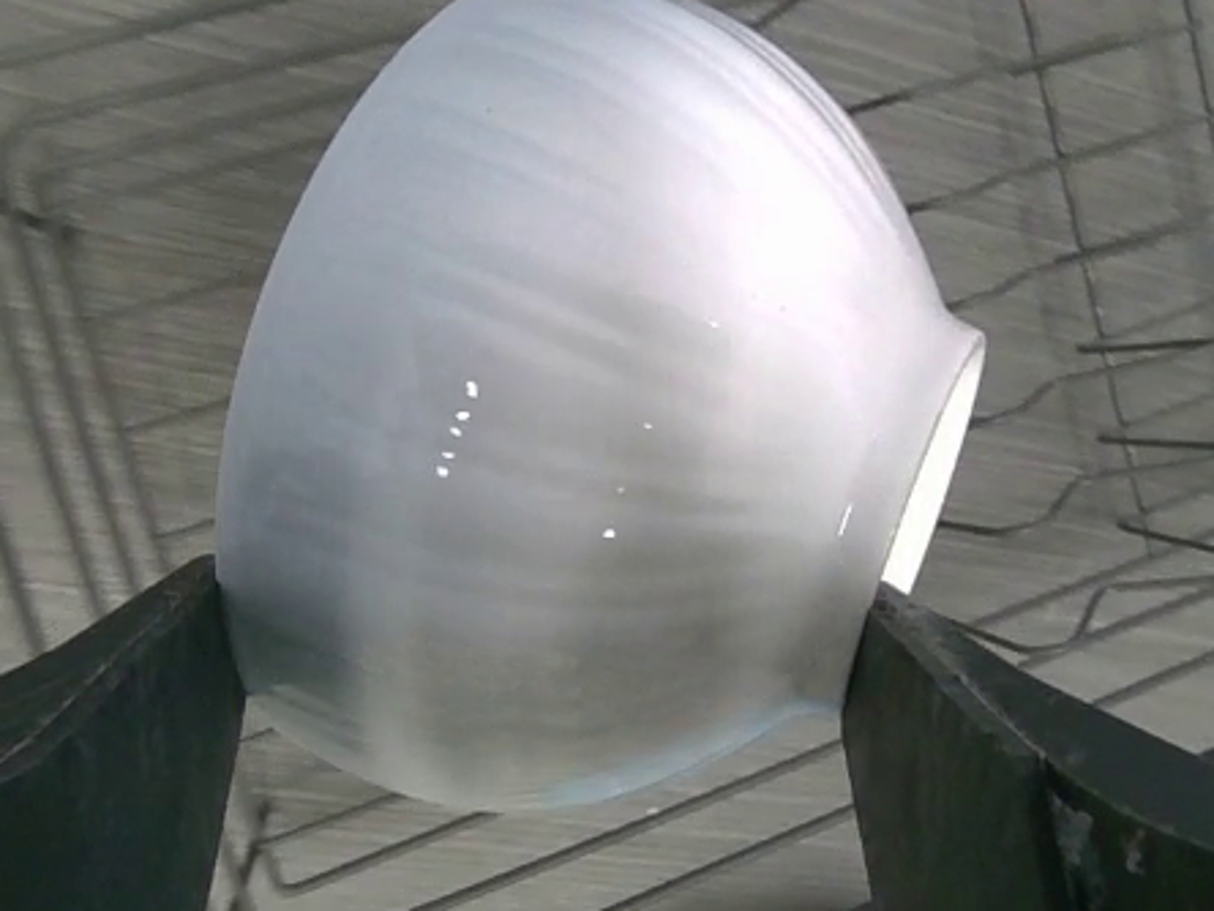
Question: gripper aperture needed for the white bowl at <612, 361>?
Answer: It measures about 3.2 inches.

Question: What distance separates the white bowl at <612, 361> from the camera?
Answer: Its depth is about 4.7 inches.

